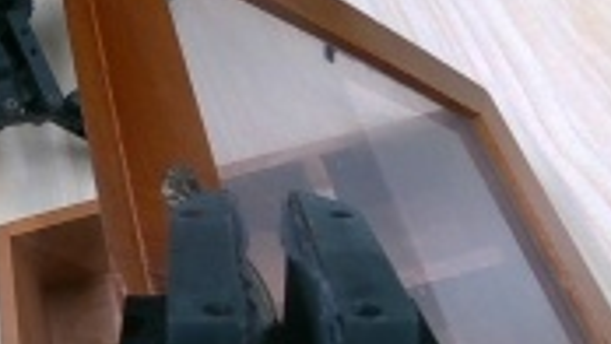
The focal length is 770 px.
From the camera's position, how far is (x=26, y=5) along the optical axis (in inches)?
13.81

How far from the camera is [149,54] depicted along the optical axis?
0.565 ft

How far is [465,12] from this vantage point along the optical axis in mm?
421

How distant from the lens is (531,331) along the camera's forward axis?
0.264 metres

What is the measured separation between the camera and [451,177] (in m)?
0.293

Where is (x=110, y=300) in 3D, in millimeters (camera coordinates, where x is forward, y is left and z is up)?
(319, 84, -55)

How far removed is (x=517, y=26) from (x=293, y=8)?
195 mm

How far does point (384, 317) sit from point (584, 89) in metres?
0.339

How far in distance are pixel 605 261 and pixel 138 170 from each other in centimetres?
25.8

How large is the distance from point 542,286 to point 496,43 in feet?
0.531

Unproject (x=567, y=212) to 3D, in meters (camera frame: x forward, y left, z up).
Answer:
(0.351, -0.112, -0.018)

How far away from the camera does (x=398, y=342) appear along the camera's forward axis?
0.259 feet

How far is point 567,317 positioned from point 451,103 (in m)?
0.096

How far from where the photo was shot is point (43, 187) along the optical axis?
35.9 cm

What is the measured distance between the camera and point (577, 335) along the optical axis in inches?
10.92

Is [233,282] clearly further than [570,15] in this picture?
No

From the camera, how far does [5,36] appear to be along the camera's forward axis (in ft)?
1.075

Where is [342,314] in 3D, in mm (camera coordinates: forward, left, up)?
(79, -4, -15)

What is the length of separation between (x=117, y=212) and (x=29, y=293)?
188mm
